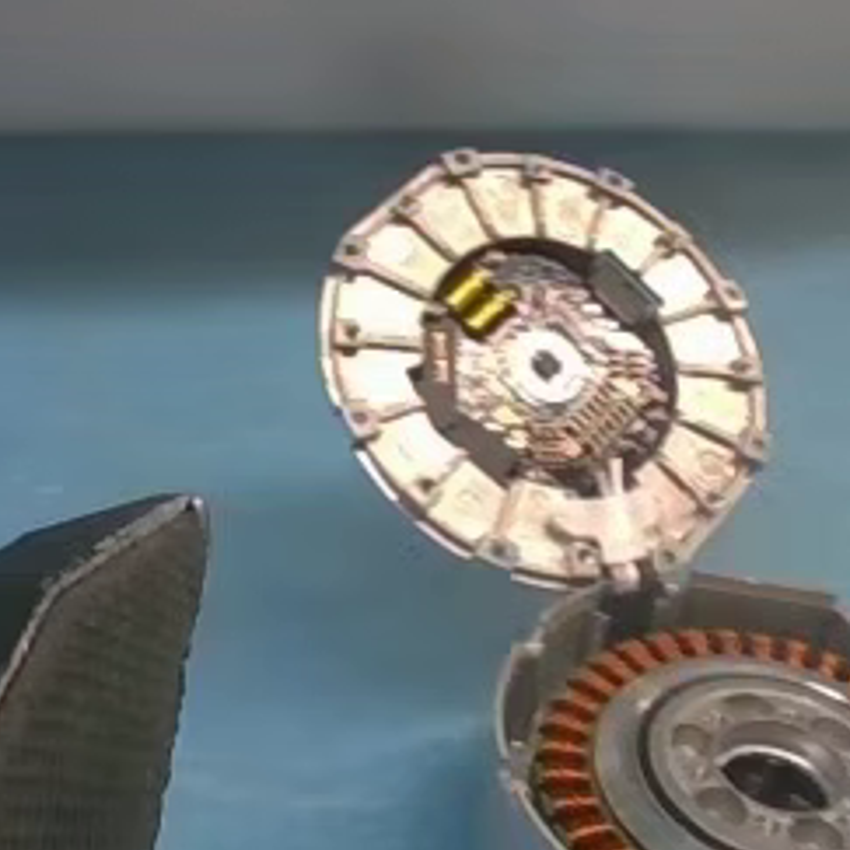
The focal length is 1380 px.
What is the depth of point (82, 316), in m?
0.402
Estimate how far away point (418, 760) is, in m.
0.255
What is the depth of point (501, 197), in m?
0.285
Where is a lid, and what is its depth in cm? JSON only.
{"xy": [547, 386], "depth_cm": 27.3}
